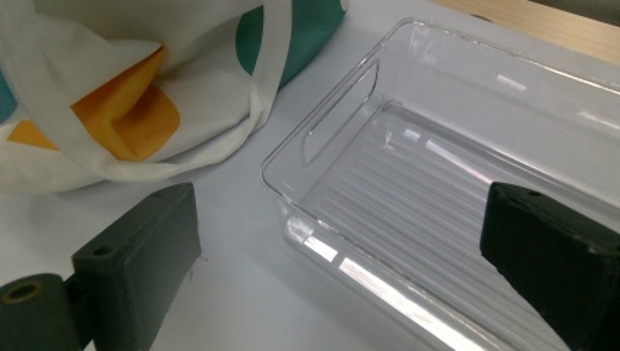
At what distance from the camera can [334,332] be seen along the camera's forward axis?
0.598ft

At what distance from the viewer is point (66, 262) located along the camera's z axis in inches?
8.43

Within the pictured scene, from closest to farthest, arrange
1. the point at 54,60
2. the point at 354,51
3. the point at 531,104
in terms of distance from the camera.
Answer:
the point at 54,60, the point at 531,104, the point at 354,51

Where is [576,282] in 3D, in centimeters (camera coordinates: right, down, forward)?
(5.5, 2.2, 6.5)

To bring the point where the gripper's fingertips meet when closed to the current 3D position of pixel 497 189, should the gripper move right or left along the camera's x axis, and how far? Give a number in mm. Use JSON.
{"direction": "right", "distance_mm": 43}

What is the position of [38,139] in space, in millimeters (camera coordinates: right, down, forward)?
(-176, -23, 205)

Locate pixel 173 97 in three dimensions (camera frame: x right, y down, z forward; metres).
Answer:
(-0.115, -0.065, 0.267)

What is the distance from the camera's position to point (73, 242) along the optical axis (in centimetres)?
22.1

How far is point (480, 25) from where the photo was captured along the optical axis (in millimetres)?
326

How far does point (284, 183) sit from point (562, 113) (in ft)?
0.773

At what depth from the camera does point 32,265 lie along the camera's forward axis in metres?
0.215

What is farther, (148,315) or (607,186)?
(607,186)

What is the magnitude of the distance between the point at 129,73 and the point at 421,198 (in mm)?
225

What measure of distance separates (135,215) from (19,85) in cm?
14.1

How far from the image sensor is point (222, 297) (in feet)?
0.643

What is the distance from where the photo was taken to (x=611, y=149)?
240 mm

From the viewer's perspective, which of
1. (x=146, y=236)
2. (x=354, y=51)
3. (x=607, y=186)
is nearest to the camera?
(x=146, y=236)

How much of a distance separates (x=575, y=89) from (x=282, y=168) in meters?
0.263

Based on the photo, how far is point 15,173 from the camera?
20.8 cm

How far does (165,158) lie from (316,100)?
0.133 metres

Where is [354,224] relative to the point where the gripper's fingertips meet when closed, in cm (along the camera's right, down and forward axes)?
(2.2, 2.7, 10.5)

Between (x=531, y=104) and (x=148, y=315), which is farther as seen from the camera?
(x=531, y=104)

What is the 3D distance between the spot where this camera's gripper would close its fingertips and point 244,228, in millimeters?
123

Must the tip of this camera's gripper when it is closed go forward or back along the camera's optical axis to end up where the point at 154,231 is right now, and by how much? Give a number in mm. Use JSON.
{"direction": "back", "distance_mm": 43}

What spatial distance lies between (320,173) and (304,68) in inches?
4.69

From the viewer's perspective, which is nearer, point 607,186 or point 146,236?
point 146,236

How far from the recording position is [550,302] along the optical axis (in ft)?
0.234
